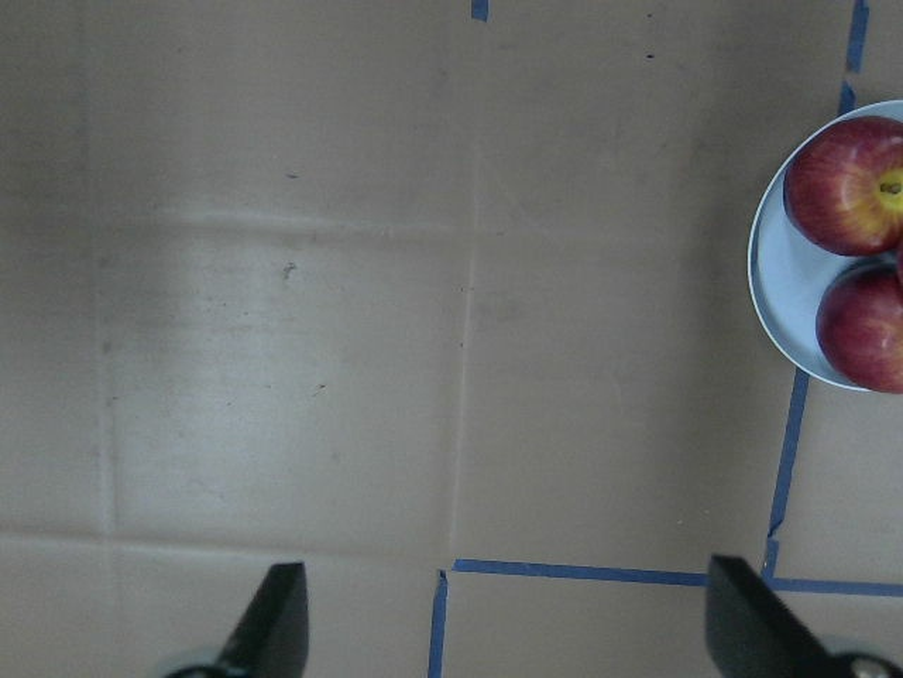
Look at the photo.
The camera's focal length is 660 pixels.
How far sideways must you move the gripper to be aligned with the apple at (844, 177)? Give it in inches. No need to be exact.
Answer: right 8 inches
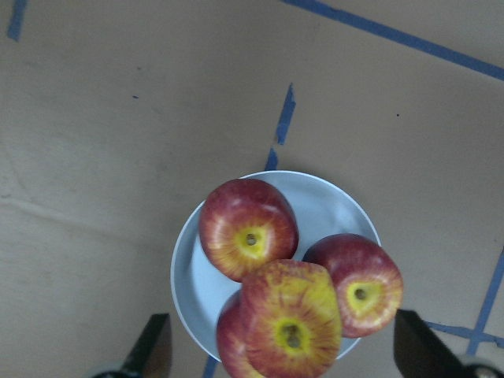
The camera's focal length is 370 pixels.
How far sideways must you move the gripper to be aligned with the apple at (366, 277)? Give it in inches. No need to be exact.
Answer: right 3 inches
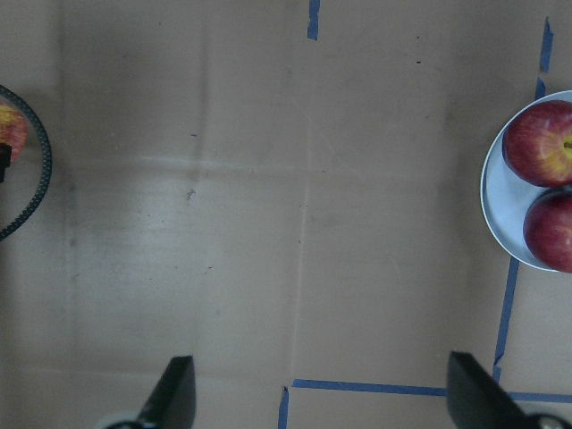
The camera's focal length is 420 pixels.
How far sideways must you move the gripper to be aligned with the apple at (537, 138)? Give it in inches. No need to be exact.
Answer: right 8 inches
